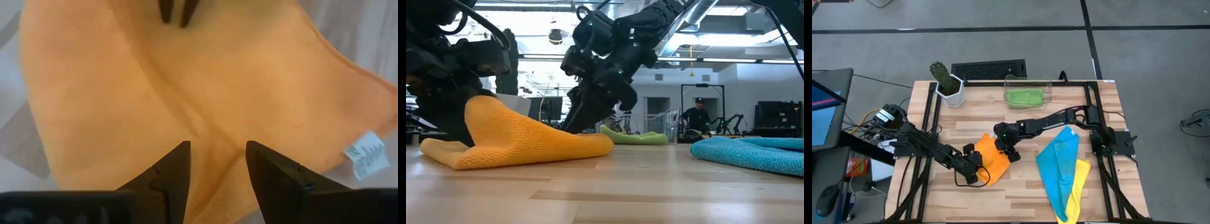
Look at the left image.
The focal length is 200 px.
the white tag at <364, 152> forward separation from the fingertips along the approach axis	22 mm.
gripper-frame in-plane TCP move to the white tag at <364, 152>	Right 102 mm, down 18 mm.
